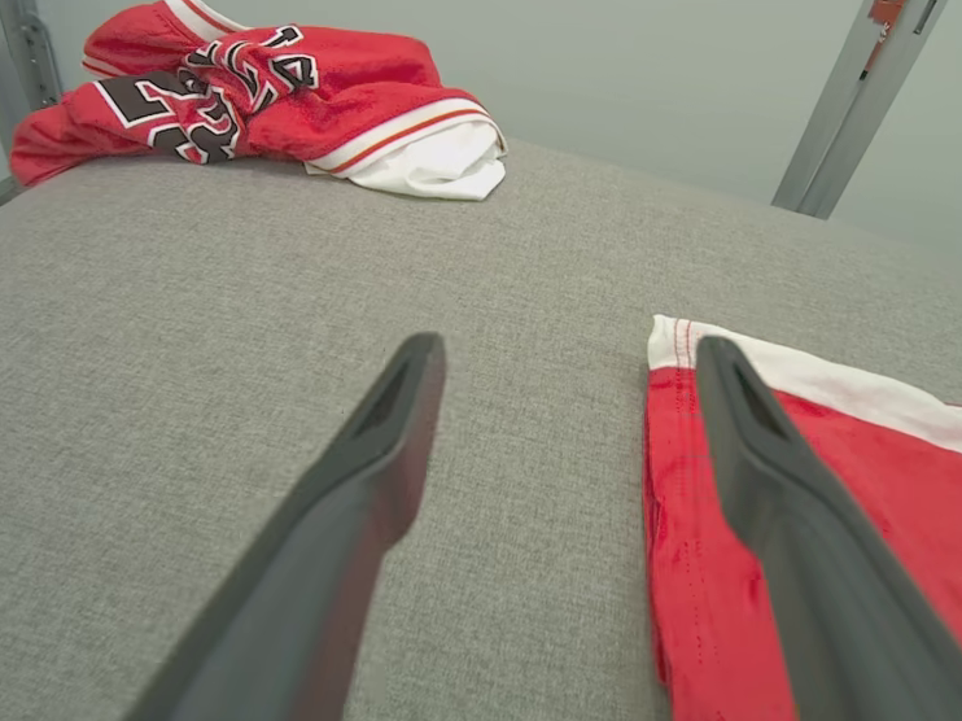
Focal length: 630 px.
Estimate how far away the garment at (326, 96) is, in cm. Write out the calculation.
Physical span ≈ 22.5 cm
Endpoints: (75, 89), (475, 101)
Apparent span = √((475 - 75)² + (101 - 89)²) = 400 px
Depth = focal length · physical span / apparent span = 630 · 22.5 / 400 = 35.4 cm
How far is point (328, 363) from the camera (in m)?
0.256
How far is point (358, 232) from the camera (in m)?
0.328
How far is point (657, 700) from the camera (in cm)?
18.7
